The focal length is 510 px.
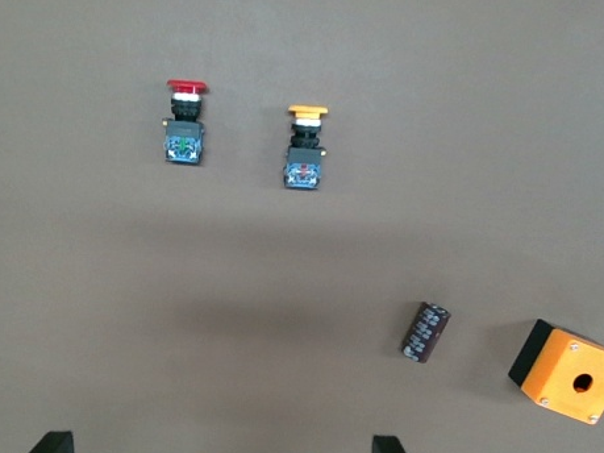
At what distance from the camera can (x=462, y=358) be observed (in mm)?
585

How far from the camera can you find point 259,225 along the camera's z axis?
0.541m

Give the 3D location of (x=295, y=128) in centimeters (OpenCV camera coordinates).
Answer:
(-0.7, -9.5, 50.8)

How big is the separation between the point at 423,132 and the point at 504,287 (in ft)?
0.637

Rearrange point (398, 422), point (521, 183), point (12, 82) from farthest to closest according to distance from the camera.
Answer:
point (398, 422) > point (521, 183) > point (12, 82)

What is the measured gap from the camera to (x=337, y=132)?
530mm

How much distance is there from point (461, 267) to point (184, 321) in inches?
12.14

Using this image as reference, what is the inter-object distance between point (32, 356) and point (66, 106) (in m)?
0.280

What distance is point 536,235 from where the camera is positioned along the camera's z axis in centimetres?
56.5

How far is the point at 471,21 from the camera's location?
0.523m

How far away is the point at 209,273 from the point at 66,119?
21.5 cm

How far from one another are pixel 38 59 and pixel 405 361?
502 mm

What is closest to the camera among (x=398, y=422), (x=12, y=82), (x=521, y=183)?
(x=12, y=82)

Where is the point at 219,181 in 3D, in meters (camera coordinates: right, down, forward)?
(-0.087, -0.047, 0.529)

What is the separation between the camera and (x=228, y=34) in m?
0.506

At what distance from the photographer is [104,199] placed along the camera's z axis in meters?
0.523

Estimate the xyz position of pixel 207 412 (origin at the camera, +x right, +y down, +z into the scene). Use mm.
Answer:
(-110, 217, 574)

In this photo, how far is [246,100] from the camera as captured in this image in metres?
0.518

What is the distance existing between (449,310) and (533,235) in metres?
0.119

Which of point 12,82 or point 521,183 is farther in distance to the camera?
point 521,183

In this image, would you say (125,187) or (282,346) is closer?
(125,187)

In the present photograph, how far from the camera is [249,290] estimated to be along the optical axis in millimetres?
552

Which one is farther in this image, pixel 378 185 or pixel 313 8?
pixel 378 185
